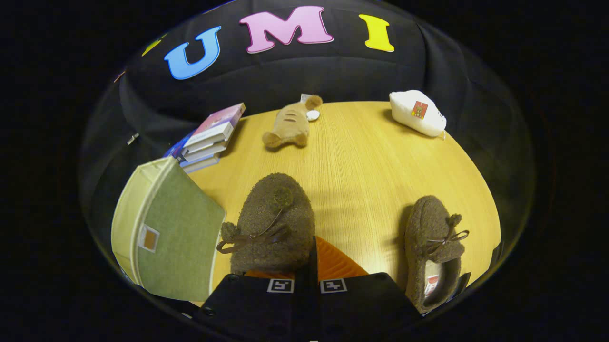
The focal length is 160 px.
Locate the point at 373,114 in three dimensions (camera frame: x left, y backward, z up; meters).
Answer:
(-0.236, -0.495, 0.265)

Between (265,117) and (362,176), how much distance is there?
1.640 ft

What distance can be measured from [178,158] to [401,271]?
0.655 metres

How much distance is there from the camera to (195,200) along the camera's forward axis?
0.205m

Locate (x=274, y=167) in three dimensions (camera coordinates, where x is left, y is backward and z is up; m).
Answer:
(0.082, -0.365, 0.026)

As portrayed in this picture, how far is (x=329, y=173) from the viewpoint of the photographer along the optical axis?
32.6 centimetres

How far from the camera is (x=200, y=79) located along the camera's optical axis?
44.2 centimetres

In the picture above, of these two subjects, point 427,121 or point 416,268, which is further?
point 427,121

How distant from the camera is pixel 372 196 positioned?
267 millimetres

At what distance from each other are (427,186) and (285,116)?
1.328 ft

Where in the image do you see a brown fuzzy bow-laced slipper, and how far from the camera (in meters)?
[274,225], 0.119 meters

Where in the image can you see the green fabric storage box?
(164, 232)

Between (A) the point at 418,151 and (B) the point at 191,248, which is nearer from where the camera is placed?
(B) the point at 191,248

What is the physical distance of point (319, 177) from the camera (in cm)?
32.2

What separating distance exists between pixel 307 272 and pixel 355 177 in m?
0.253

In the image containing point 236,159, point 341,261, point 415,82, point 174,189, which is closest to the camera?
point 341,261

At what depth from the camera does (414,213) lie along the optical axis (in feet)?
0.579

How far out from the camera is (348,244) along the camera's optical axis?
212 mm

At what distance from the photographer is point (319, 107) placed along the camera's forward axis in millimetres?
582
